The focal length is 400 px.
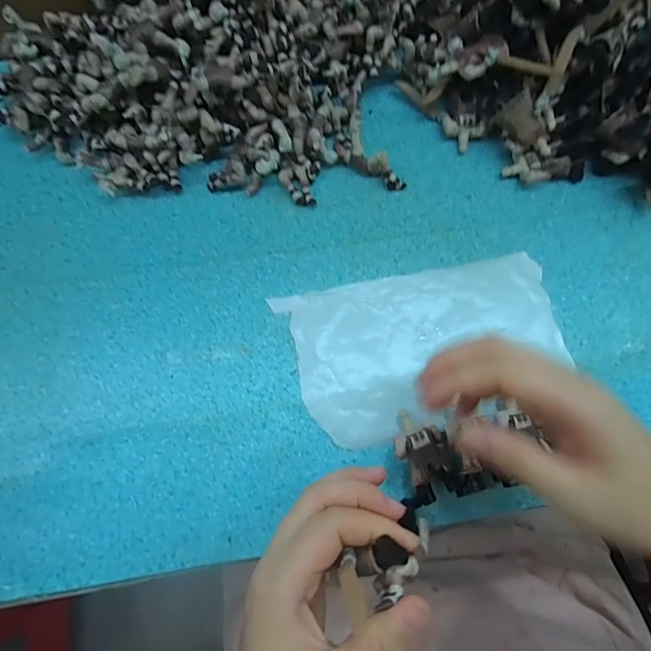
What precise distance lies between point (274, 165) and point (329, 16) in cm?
12.6

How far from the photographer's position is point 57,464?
0.900ft

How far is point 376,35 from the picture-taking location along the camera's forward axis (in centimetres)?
30.6

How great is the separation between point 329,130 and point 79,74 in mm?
179

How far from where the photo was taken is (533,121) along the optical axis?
11.65 inches

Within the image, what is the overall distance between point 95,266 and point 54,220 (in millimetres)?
52

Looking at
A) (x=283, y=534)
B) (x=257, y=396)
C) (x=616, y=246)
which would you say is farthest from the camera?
(x=616, y=246)

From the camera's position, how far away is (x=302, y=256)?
312 millimetres

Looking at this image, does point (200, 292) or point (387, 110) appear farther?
point (387, 110)

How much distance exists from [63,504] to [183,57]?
1.041 feet

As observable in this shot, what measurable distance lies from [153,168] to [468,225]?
250mm

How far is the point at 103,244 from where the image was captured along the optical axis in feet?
1.018

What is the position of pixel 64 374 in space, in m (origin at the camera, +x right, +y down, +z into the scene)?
(-0.189, 0.036, 0.289)

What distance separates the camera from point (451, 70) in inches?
11.62

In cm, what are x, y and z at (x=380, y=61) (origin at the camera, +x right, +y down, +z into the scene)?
(4.3, -20.7, 31.5)

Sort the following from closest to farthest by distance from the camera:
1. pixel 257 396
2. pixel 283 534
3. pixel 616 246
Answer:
pixel 283 534 < pixel 257 396 < pixel 616 246

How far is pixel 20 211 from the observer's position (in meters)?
0.313

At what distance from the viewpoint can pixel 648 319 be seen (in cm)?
30.5

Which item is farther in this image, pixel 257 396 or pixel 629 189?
pixel 629 189

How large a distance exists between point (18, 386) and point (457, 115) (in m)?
0.390

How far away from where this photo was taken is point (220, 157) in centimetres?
32.9

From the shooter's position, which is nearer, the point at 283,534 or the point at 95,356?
the point at 283,534

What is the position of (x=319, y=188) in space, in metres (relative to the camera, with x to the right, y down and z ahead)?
(-0.005, -0.111, 0.324)
